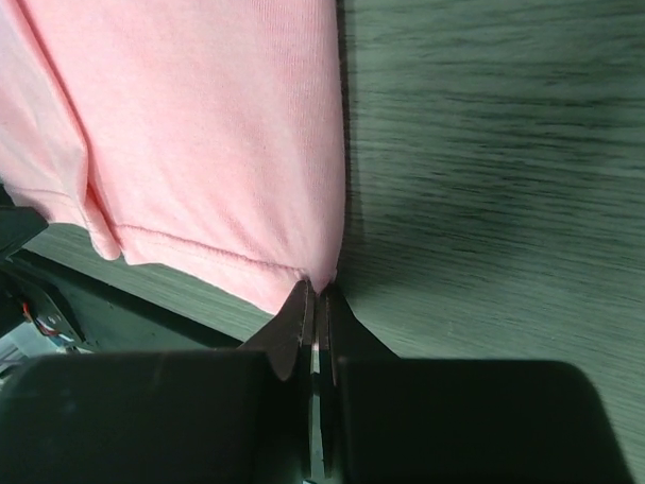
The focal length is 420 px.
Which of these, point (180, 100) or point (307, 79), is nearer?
point (307, 79)

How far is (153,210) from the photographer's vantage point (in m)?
0.17

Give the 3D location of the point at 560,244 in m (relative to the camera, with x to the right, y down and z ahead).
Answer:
(0.055, 0.001, 0.094)

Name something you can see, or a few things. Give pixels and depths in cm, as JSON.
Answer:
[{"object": "light pink t-shirt", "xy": [198, 126], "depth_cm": 12.9}]

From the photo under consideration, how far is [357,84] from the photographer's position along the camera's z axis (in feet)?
0.32

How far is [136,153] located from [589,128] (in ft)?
0.47

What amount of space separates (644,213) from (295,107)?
0.08 m

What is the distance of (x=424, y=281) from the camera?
0.12 m

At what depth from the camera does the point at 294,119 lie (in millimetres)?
107

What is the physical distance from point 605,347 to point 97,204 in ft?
0.67

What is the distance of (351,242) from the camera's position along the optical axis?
0.13m

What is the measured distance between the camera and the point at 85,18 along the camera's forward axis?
130 mm

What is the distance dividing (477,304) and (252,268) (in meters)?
0.08

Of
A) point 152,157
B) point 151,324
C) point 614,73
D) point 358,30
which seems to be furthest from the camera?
point 151,324

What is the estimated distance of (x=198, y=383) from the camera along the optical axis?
0.03m

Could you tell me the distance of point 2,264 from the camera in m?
0.38

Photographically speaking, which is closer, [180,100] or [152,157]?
[180,100]

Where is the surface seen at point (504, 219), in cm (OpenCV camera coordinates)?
(4.3, -0.5, 9.8)
